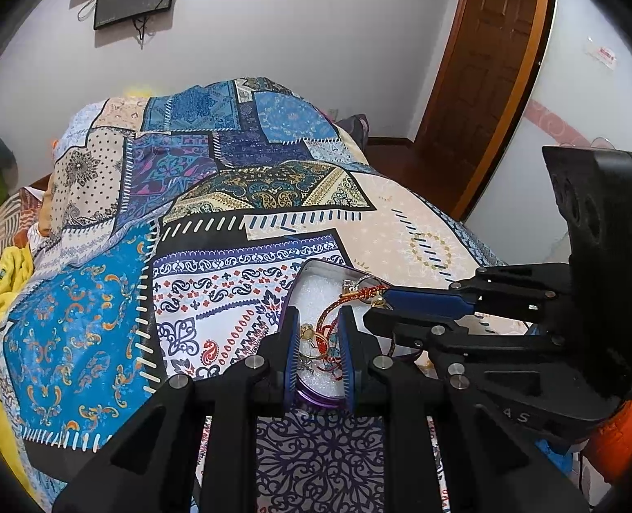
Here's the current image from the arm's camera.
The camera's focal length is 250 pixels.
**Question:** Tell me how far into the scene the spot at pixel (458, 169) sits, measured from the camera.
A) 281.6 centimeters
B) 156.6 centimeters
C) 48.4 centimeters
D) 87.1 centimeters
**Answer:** B)

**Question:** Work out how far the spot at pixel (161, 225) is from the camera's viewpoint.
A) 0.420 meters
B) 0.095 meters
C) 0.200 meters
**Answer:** C)

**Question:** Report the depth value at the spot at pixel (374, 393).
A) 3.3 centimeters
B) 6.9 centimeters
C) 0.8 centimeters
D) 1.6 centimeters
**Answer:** B)

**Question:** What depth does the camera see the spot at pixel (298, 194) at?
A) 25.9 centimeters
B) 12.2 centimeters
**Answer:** A)

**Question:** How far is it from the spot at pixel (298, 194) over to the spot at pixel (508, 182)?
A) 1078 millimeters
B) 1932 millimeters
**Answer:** A)

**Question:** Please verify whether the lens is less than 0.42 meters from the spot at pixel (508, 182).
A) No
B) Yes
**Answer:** A)

